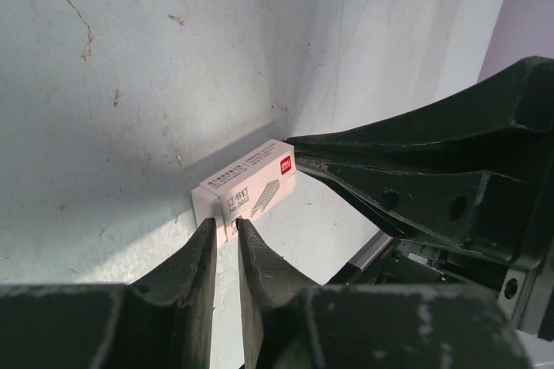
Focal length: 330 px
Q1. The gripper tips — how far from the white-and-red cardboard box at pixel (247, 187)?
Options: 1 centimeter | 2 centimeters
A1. 2 centimeters

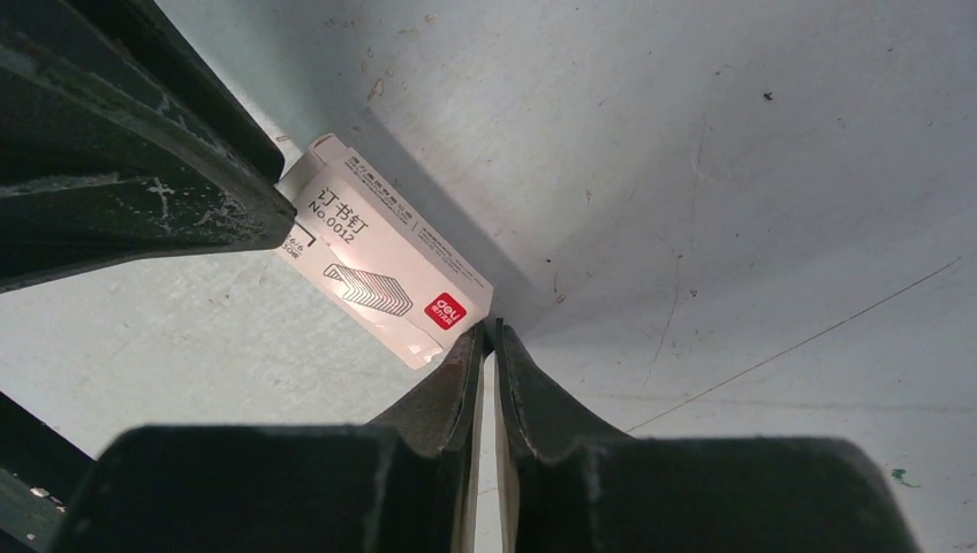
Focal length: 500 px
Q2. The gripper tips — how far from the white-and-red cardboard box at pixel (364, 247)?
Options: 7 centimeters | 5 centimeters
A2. 5 centimeters

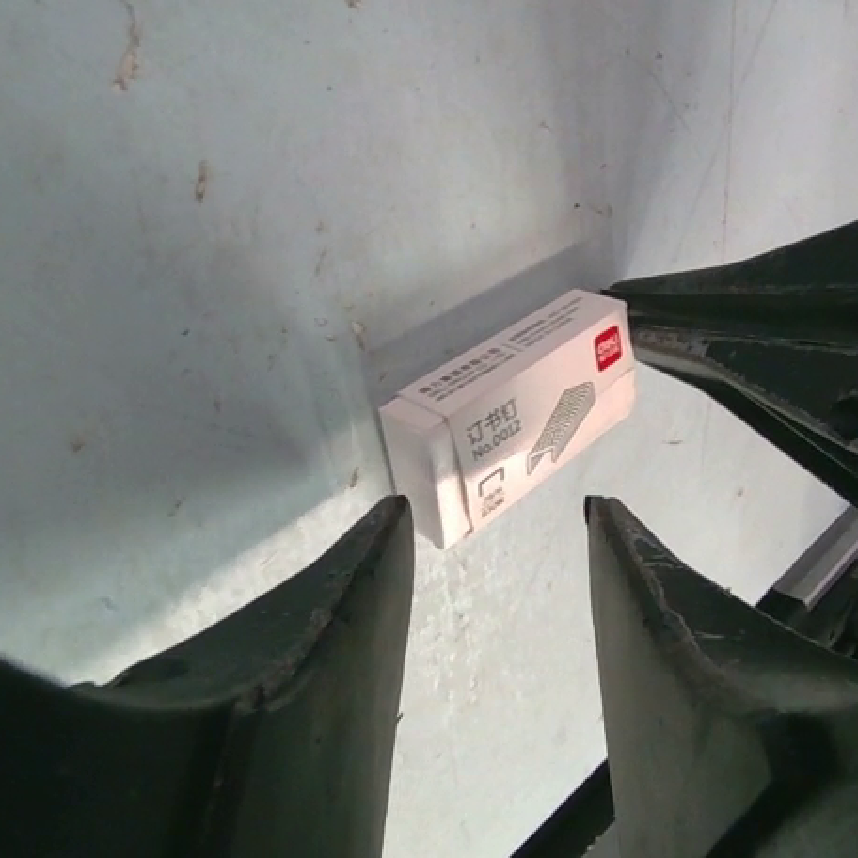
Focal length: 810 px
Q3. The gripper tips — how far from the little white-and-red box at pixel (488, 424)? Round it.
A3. 2 centimeters

